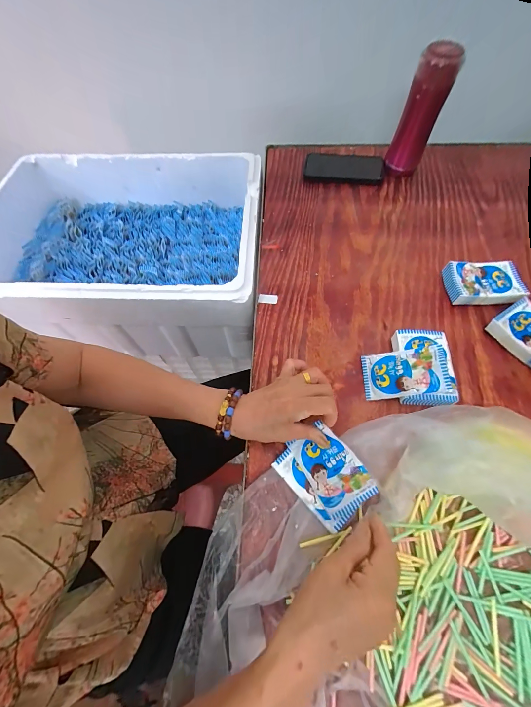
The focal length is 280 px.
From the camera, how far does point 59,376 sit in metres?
0.305

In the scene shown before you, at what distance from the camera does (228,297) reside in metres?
0.454

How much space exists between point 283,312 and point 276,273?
0.272ft

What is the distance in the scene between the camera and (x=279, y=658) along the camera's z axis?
217mm

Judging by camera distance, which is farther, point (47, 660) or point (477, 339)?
point (477, 339)

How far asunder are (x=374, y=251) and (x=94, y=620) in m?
0.652

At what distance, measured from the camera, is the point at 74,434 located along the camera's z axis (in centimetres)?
27.1

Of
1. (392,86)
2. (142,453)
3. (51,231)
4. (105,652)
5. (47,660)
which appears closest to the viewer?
(47,660)

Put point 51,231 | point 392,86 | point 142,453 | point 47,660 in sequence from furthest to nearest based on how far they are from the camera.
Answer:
1. point 51,231
2. point 392,86
3. point 142,453
4. point 47,660

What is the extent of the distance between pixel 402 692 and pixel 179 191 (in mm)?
931

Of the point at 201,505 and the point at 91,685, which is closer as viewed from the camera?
the point at 91,685

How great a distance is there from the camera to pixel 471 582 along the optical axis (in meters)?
0.301

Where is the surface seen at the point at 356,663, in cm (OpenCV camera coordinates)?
(9.0, 30.5, 27.2)

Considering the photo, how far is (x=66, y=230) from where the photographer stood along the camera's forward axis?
689 millimetres

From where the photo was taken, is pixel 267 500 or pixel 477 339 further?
pixel 477 339

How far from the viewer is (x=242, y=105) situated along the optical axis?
41.3 centimetres

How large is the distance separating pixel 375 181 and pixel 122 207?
629mm

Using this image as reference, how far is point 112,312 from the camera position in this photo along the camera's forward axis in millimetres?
499

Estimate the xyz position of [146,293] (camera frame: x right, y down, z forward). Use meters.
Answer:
(-0.196, -0.099, 0.456)

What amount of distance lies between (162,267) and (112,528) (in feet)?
1.704

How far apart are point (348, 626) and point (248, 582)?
112 millimetres

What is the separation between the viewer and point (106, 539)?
320 millimetres

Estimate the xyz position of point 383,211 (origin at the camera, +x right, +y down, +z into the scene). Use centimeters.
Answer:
(23.5, -28.4, 55.4)
